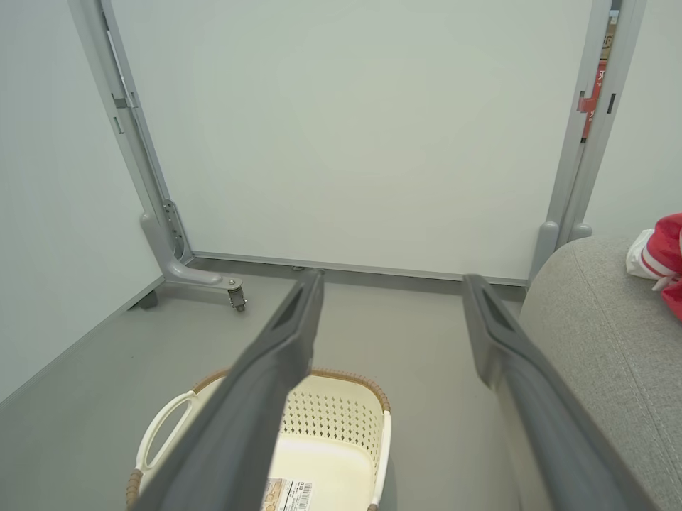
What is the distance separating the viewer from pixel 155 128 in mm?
891

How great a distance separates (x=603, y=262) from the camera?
39.3 cm

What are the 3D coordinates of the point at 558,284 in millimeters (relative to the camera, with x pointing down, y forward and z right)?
(39, 422, 282)

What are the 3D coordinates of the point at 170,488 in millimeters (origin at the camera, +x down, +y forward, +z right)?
(36, 56, -27)

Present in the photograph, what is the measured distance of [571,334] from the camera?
1.160 feet

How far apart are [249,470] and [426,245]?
80.4 cm

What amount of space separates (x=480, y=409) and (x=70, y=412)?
0.78 meters

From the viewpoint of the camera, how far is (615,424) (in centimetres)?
25.2

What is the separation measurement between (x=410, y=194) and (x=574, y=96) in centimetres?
36.7

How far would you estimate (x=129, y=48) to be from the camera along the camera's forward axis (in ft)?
2.64

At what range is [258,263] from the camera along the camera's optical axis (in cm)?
107.2

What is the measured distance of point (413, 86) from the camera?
0.67m

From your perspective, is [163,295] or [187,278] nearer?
[187,278]

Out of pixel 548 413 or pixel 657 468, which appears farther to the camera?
pixel 657 468

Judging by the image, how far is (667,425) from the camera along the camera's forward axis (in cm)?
22.2

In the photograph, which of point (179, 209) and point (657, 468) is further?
point (179, 209)

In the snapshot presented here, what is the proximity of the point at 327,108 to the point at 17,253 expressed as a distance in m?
0.62

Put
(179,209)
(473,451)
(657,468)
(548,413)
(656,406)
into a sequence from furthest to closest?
(179,209), (473,451), (656,406), (657,468), (548,413)

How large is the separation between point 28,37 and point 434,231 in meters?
0.83

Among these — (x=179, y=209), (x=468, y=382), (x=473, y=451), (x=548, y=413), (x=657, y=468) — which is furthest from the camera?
(x=179, y=209)

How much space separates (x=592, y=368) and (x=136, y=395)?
790 mm

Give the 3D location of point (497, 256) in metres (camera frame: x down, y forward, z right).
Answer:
(0.003, 0.792, 0.372)

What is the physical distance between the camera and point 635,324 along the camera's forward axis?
0.30 metres
